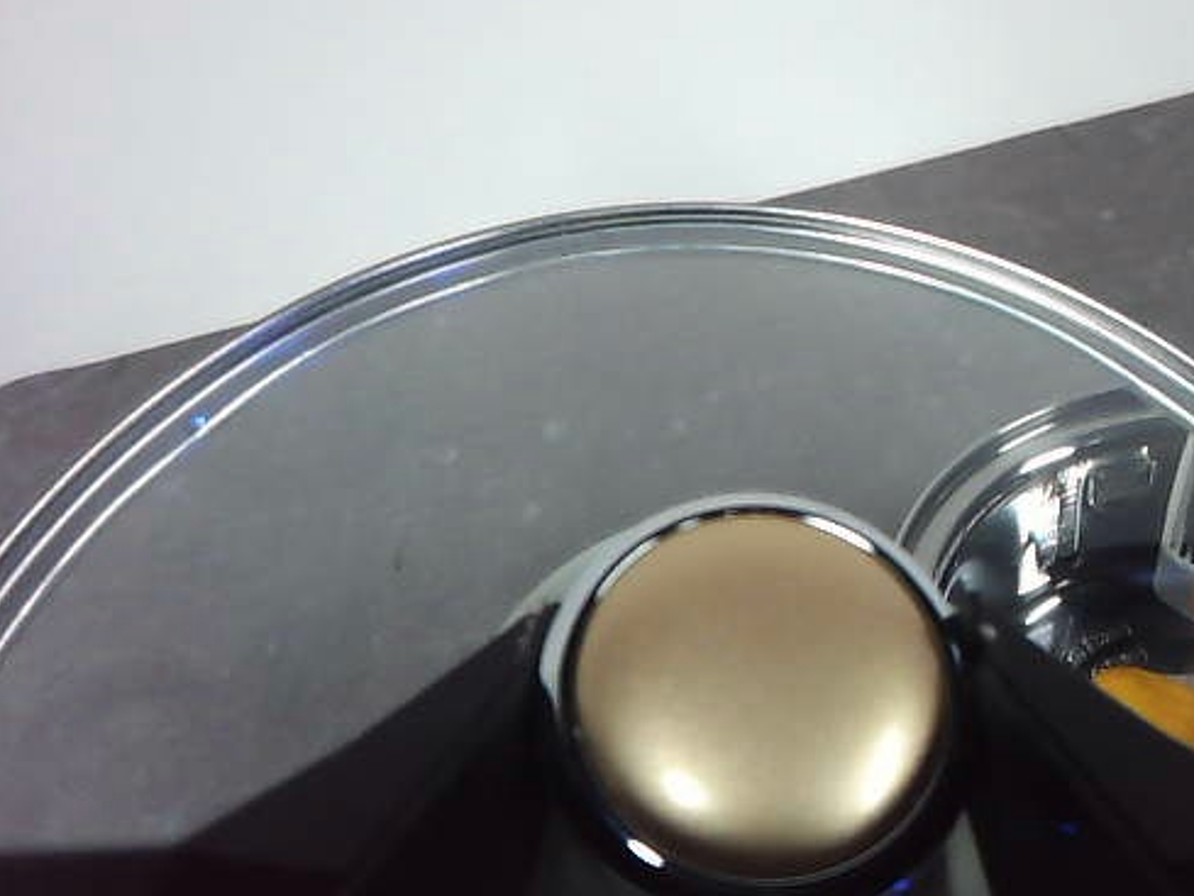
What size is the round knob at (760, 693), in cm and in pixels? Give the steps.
True size: about 3.6 cm
Opposite edges: (567, 693), (948, 693)
Apparent size = 948 - 567 = 381 px
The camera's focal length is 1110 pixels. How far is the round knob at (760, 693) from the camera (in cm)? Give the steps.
Distance = focal length * true size / apparent size = 1110 * 3.6 / 381 = 10.5 cm
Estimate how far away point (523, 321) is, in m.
0.183
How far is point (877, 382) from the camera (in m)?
0.187
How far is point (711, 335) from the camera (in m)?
0.187
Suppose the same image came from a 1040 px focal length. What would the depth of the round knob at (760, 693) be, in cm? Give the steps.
Distance = focal length * true size / apparent size = 1040 * 3.6 / 381 = 9.8 cm
